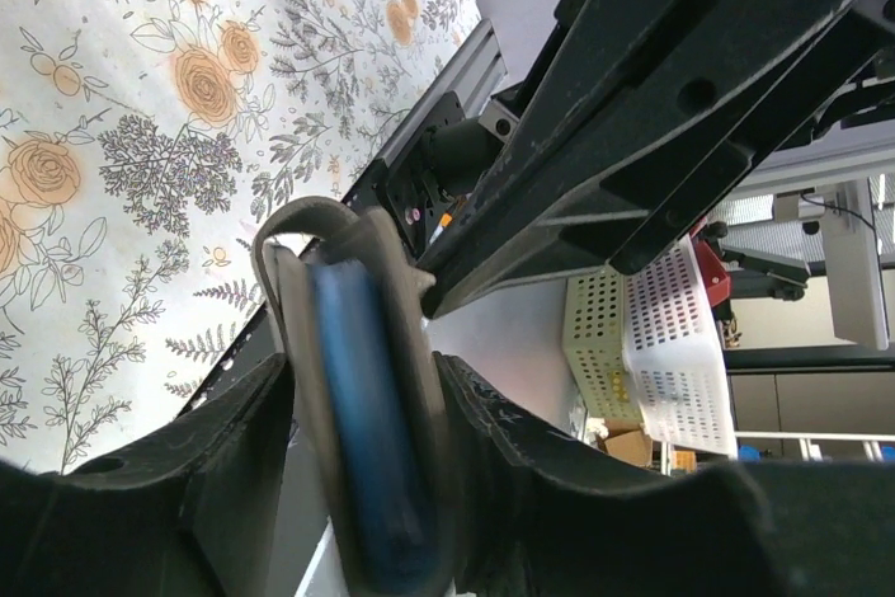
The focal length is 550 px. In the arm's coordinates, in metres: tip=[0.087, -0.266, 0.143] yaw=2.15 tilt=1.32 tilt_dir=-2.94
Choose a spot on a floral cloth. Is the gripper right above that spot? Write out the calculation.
Floral cloth: at (80, 130)
Going straight down, the gripper lands at: (97, 389)
Offset right in the image ≈ -0.024 m
Offset up in the image ≈ 0.106 m
Image right, in the arm's axes = (cos(yaw), sin(yaw)) = (cos(2.15), sin(2.15)) = (-0.547, 0.837)
Image up, in the arm's axes = (-sin(yaw), cos(yaw)) = (-0.837, -0.547)
Move = offset right × image right + offset up × image up = -0.024 × (-0.547, 0.837) + 0.106 × (-0.837, -0.547) = (-0.076, -0.078) m
New position = tip + move = (0.087, -0.266) + (-0.076, -0.078) = (0.011, -0.344) m
Length of the move = √((-0.076)² + (-0.078)²) = 0.109 m
Lined up (within 0.02 m)? 0.109 ≥ 0.02, so no
